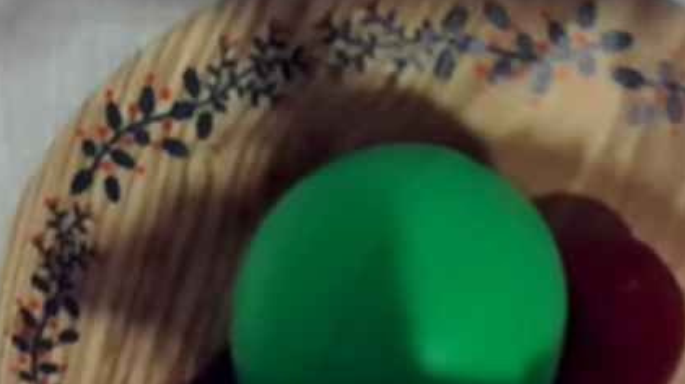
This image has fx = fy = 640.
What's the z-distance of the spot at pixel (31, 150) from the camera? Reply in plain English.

The camera is 18 cm from the spot at pixel (31, 150).

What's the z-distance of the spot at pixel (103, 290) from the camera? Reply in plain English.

The camera is 18 cm from the spot at pixel (103, 290).

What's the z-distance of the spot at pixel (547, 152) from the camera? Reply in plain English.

The camera is 16 cm from the spot at pixel (547, 152).

